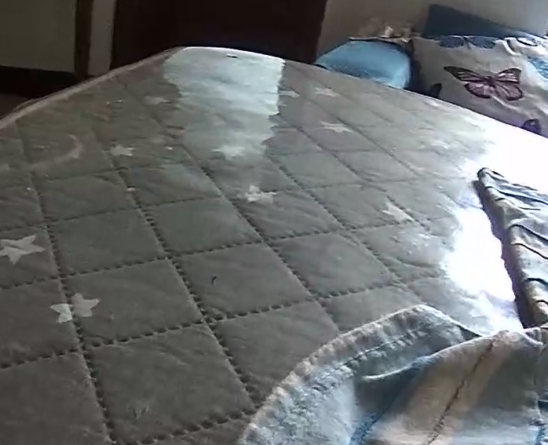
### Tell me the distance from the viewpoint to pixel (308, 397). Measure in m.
0.192 m from the camera.

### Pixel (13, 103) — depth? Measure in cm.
About 243.4 cm.

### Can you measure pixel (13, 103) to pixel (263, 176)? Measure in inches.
Roughly 94.9 in.

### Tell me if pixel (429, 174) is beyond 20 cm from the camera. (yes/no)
Yes.

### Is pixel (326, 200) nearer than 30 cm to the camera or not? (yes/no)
No.

